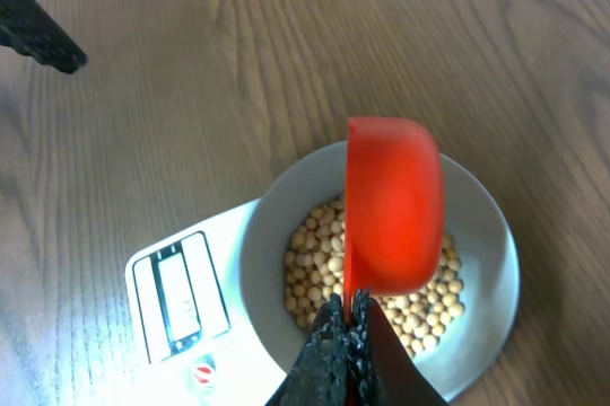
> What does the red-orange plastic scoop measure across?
0.030 m
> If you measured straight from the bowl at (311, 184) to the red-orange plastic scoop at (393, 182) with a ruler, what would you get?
0.091 m
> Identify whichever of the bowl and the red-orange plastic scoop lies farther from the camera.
the bowl
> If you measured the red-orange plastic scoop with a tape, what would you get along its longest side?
0.057 m
